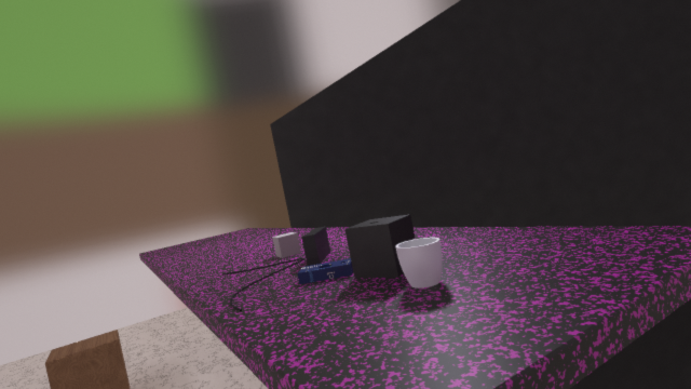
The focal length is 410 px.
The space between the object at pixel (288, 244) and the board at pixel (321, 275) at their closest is 250 mm.
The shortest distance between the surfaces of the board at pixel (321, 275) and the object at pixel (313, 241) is 87 mm.
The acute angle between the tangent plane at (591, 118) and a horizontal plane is 90 degrees.
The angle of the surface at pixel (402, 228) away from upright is 0 degrees.
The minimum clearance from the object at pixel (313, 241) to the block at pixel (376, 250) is 140 mm.
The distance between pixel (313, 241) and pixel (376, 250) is 207 mm.
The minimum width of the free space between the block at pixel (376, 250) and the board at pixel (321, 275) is 15 mm.
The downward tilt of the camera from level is 2 degrees.
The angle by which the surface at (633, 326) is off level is 90 degrees.
